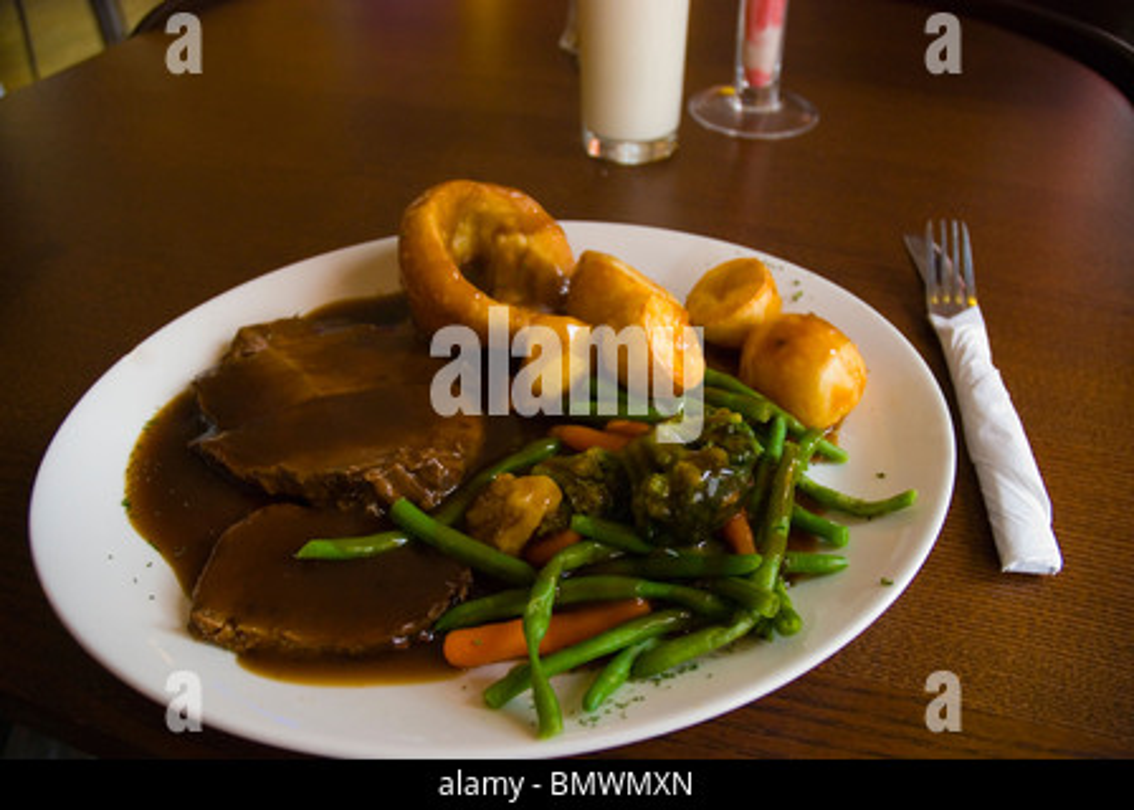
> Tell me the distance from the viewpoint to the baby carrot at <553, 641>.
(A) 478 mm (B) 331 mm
A
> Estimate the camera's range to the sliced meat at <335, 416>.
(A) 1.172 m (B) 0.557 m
B
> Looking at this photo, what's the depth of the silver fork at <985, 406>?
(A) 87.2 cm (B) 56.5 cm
B
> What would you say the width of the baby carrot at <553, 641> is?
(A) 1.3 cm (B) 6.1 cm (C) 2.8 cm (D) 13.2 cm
A
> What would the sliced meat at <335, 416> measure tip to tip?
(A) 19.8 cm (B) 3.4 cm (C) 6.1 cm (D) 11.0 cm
D
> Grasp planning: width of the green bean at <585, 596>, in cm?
0.8 cm
